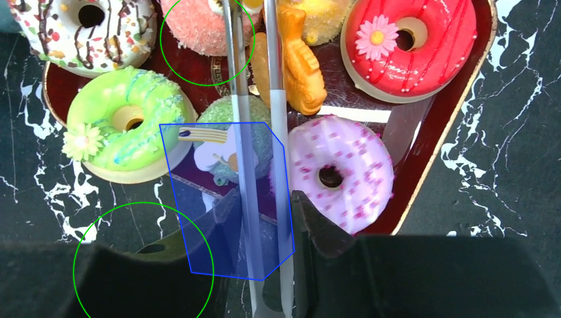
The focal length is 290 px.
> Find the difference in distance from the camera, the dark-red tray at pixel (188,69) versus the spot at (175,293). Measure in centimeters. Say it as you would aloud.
Thirteen centimetres.
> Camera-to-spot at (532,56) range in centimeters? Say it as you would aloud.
Seventeen centimetres.
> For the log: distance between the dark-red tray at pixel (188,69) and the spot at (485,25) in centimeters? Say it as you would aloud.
Seventeen centimetres.
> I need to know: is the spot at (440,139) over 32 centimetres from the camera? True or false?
False.
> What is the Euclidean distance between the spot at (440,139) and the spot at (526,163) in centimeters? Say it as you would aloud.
Seven centimetres.
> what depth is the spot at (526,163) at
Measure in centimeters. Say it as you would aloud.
Seventeen centimetres.
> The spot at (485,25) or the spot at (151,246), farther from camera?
The spot at (485,25).
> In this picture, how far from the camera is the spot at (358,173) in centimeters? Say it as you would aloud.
Fifteen centimetres.
